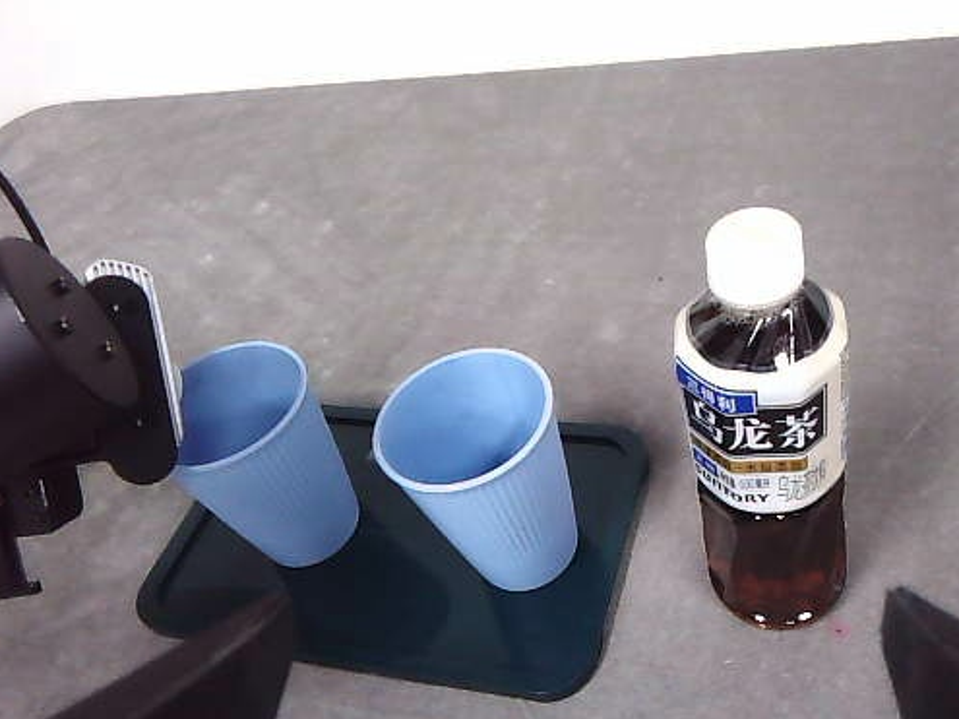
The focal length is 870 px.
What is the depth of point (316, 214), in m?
0.707
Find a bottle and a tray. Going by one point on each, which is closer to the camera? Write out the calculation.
Bottle: at (762, 340), depth: about 27.9 cm
Tray: at (398, 607), depth: about 44.7 cm
Compare the depths: 27.9 < 44.7
Closer to the camera: bottle
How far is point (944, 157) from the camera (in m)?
0.593
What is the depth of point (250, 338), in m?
0.620
